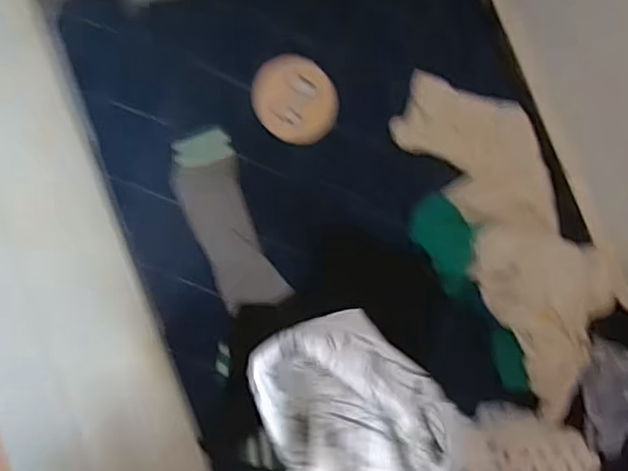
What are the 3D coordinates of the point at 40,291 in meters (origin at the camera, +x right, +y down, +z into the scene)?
(-0.381, 0.078, 0.884)

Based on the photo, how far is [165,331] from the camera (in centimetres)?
84.7

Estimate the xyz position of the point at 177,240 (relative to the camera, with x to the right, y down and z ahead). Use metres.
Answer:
(-0.180, 0.007, 0.840)

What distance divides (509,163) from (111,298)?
0.607 m

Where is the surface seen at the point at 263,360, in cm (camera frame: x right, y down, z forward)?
(-4.2, 10.4, 52.9)

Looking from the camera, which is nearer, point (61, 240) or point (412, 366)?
point (412, 366)

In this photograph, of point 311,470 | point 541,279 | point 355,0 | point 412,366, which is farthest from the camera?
point 355,0

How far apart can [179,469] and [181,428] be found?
58mm

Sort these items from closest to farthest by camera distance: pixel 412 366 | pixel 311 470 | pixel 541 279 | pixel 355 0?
pixel 311 470 → pixel 412 366 → pixel 541 279 → pixel 355 0

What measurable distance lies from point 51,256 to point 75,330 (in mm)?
111

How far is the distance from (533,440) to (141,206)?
603 mm

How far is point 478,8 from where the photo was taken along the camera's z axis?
88.2 cm

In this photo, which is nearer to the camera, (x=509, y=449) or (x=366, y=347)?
(x=366, y=347)

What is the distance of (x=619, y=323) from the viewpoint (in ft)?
2.716

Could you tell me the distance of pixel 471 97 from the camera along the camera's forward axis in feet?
2.860

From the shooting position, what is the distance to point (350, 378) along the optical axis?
0.507m

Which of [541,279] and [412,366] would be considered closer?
[412,366]

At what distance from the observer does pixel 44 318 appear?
88.4 centimetres

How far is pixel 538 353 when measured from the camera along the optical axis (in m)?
0.777

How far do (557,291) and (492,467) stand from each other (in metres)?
0.247

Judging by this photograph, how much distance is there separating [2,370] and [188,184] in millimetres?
346

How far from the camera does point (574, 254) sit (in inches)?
31.61

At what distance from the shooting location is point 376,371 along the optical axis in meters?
0.519
